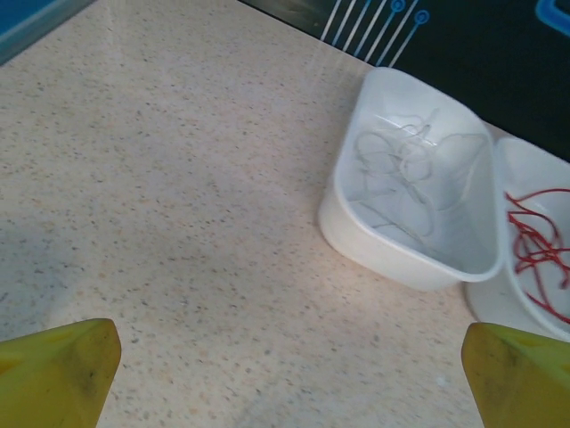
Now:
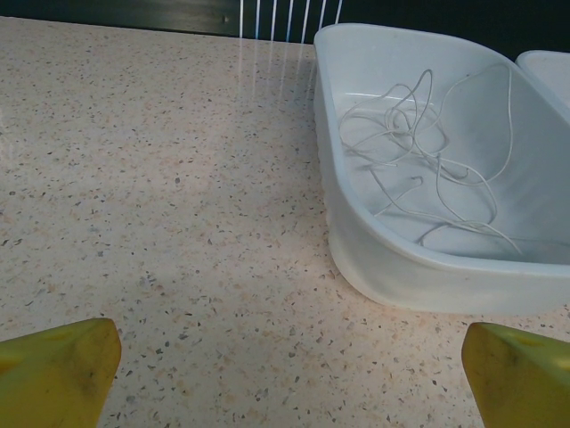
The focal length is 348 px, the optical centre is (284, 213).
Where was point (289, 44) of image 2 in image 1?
[355, 59]
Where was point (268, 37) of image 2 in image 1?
[341, 48]
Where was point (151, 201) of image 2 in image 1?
[226, 140]
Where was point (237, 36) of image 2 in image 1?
[319, 38]
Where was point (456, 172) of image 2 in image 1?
[422, 198]
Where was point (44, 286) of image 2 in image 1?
[158, 166]
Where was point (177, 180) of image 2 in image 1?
[244, 133]
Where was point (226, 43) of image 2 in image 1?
[309, 41]
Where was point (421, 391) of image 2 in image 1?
[334, 297]
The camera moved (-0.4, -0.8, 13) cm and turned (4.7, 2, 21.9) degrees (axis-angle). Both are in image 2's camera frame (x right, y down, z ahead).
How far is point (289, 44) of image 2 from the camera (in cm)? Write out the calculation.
Same point in image 1: (355, 59)
Lens distortion: small
With the camera's turn undone = (355, 59) rotated by (-4.7, -2, -21.9) degrees = (286, 80)
Parallax in y = 80 - 44 = 36 px
Pixels from centre = 80 - 213 = -133 px
Depth = (focal length * move down - pixels from centre * move ahead) / parallax = (348 * (-0.8) - (-133) * 13) / 36 = (-278.4 - (-1729)) / 36 = 1450.6 / 36 = 40.3 cm
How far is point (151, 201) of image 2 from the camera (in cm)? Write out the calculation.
Same point in image 1: (226, 140)
Lens distortion: small
With the camera's turn undone = (226, 140) rotated by (-4.7, -2, -21.9) degrees = (197, 197)
Parallax in x = 197 - 151 = 46 px
Pixels from centre = 197 - 284 = -87 px
Depth = (focal length * move right - pixels from centre * move ahead) / parallax = (348 * (-0.4) - (-87) * 13) / 46 = (-139.2 - (-1131)) / 46 = 991.8 / 46 = 21.6 cm
